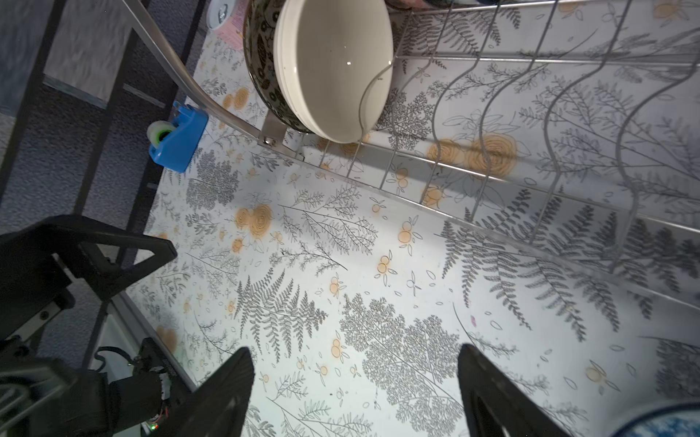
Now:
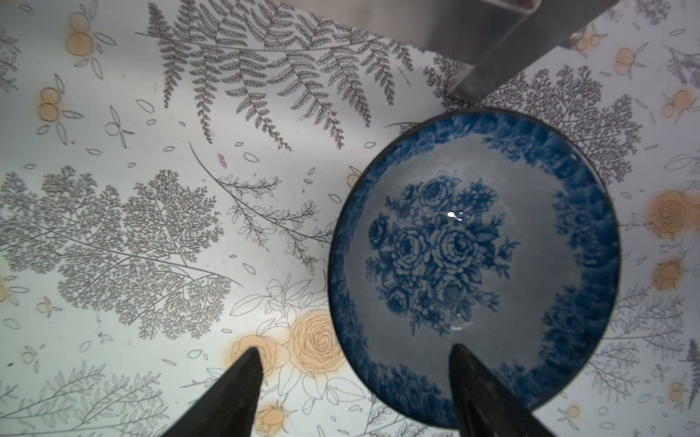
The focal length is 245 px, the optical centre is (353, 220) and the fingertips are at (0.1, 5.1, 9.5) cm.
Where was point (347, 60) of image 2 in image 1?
[596, 272]
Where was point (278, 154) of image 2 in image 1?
[518, 329]
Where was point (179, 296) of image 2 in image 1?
[425, 402]
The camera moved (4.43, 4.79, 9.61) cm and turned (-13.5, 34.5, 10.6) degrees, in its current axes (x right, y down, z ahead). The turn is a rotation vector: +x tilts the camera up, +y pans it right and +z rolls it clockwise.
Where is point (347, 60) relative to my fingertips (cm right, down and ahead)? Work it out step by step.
Same point in image 1: (596, 272)
Lens distortion: small, but non-square pixels can throw off triangulation
Depth ≈ 13.7 cm
Right of the camera ≈ -0.3 cm
Down from the camera ≈ -8.4 cm
From the fingertips = (right, down, depth) - fingertips = (-0.3, -8.4, 13.7) - (0.1, 5.1, 9.5) = (-0.4, -13.5, 4.2) cm
Between the fingers? no
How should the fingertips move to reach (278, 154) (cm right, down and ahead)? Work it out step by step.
Same point in image 1: (518, 329)
Lens distortion: small, but non-square pixels can throw off triangulation
Depth ≈ 13.8 cm
Right of the camera ≈ -4.2 cm
Down from the camera ≈ -3.5 cm
From the fingertips = (right, down, depth) - fingertips = (-4.2, -3.5, 13.8) - (0.1, 5.1, 9.5) = (-4.3, -8.6, 4.3) cm
Between the fingers? no
